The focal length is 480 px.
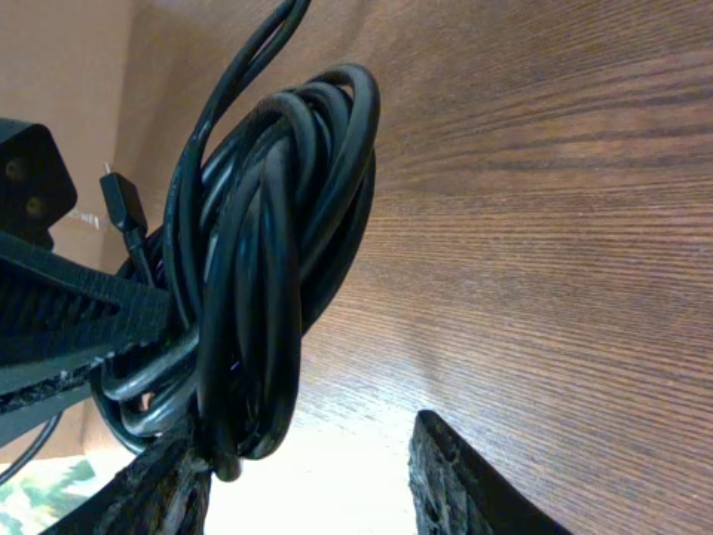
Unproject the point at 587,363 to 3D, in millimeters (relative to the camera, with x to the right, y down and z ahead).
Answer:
(84, 35, 184)

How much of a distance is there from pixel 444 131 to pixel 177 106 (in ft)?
1.413

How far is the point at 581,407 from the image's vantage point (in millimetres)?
183

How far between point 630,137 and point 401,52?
14.1 centimetres

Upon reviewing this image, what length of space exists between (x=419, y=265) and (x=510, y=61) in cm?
10.2

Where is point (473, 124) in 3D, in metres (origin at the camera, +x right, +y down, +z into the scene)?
(0.055, -0.068, 0.233)

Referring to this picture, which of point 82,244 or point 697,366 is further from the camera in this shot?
point 82,244

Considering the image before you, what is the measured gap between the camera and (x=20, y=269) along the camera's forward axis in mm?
136

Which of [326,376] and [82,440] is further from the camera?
[82,440]

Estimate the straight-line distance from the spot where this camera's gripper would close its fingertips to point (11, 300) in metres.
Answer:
0.101

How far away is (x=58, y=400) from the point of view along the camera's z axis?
0.138 meters

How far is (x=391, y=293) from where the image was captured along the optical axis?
10.33 inches

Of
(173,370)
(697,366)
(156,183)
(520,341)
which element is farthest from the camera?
(156,183)

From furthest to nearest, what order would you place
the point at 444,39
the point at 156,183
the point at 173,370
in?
1. the point at 156,183
2. the point at 444,39
3. the point at 173,370

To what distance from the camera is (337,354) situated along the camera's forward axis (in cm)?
29.1

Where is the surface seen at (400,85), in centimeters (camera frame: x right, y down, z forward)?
(2.4, -10.2, 27.3)

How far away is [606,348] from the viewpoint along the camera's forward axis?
0.179 m

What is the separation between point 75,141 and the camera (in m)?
0.783

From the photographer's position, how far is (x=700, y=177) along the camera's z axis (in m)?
0.164

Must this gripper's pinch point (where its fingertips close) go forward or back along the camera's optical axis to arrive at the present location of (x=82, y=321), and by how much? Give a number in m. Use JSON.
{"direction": "forward", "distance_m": 0.039}

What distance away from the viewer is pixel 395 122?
0.897 feet

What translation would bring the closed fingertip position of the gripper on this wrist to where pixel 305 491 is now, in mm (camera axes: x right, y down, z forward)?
(-24, 106, 206)

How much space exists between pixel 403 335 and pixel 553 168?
0.106 metres

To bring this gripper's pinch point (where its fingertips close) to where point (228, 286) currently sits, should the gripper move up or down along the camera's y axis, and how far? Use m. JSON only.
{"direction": "up", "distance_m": 0.031}

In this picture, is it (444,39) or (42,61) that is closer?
(444,39)

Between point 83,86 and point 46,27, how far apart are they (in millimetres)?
104

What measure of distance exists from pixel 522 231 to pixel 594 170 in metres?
0.035
